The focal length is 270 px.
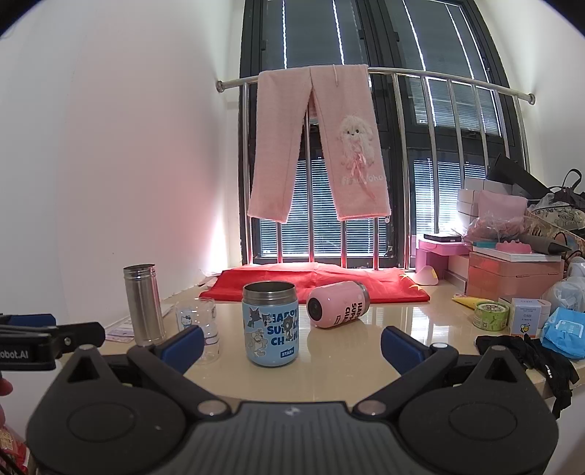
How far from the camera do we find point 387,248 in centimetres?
113.7

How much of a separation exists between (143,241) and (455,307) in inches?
32.80

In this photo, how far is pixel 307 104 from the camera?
95.3 centimetres

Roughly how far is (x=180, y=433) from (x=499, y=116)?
4.921 ft

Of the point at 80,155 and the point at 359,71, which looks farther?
the point at 359,71

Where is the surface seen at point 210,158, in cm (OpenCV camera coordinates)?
(-35.0, -43.2, 103.8)

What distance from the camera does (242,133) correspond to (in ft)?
3.589

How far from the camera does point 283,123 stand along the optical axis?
968 millimetres

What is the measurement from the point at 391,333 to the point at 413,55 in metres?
1.493

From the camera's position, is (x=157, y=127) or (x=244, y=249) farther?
(x=244, y=249)

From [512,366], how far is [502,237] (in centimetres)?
71.5

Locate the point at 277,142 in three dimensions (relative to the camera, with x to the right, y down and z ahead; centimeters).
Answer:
(-6.5, -46.4, 97.7)

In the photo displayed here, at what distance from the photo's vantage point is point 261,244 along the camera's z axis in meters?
1.229

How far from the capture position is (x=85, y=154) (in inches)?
16.68

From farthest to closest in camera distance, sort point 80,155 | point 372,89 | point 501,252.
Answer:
1. point 372,89
2. point 501,252
3. point 80,155

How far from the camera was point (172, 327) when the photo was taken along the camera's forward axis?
0.538 m

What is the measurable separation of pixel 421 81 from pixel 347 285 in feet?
3.386

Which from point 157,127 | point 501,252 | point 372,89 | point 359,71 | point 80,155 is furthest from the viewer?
point 372,89

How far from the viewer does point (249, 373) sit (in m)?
0.364

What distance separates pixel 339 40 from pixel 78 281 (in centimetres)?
149.3

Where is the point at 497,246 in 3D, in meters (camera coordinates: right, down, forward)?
(0.516, -0.042, 0.549)

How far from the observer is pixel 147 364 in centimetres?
7.1

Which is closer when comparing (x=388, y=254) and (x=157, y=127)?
(x=157, y=127)
